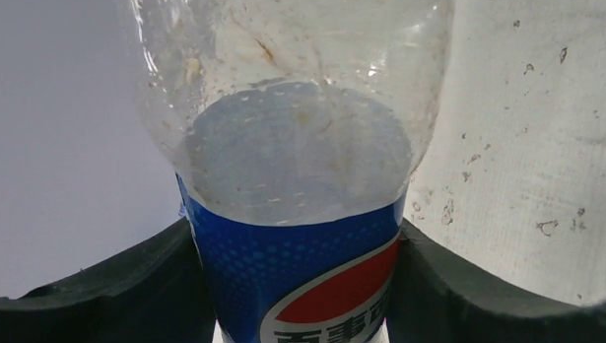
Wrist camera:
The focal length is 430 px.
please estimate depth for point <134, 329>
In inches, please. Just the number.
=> 2.9
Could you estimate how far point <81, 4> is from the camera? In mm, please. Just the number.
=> 580
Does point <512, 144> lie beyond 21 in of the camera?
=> no
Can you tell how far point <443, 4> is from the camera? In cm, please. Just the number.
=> 36.5
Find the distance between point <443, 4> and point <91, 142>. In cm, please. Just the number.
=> 50.8
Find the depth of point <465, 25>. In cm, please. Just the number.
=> 35.0
